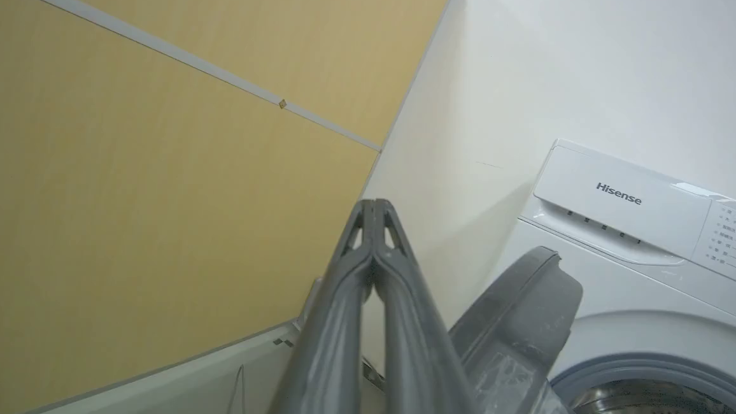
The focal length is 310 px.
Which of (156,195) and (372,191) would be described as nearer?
(156,195)

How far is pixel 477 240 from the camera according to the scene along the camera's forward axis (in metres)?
1.00

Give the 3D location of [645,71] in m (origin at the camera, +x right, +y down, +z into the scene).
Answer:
(0.771, -0.374, 0.789)

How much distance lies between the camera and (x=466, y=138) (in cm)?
102.7

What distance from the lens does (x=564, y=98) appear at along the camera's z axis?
0.89 metres

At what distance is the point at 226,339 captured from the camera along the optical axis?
91.4 centimetres

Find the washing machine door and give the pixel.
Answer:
(521,314)

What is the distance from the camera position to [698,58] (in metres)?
0.73

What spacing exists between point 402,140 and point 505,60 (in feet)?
1.41

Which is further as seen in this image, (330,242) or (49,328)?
(330,242)

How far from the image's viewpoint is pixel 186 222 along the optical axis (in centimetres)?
66.4

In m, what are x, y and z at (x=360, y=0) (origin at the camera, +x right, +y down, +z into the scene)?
(-0.021, -0.541, 0.781)

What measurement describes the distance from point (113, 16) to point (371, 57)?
631 mm

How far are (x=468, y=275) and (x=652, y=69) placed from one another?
0.79 metres

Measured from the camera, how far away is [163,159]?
0.58 m

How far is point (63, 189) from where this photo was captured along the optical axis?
47.7 centimetres

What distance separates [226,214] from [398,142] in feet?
2.13

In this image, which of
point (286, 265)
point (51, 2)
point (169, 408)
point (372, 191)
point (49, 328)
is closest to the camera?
point (51, 2)
